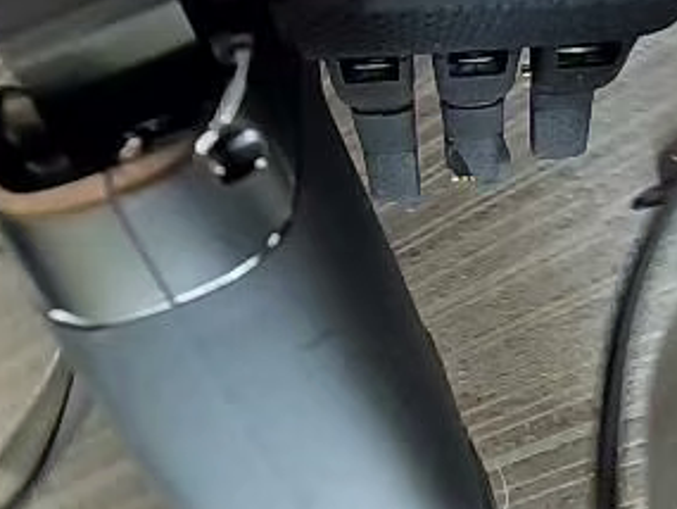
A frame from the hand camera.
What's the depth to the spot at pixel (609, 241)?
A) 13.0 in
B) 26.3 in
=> B
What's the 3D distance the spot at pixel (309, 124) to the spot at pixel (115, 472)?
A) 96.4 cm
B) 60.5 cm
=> A
